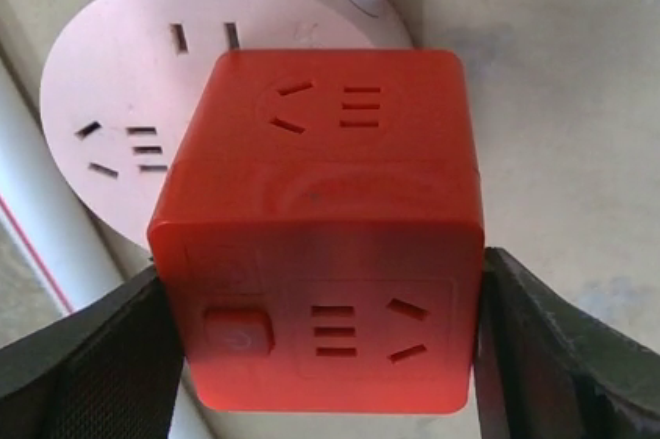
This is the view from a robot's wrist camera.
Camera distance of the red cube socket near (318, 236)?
115 millimeters.
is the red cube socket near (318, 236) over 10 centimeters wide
Nope.
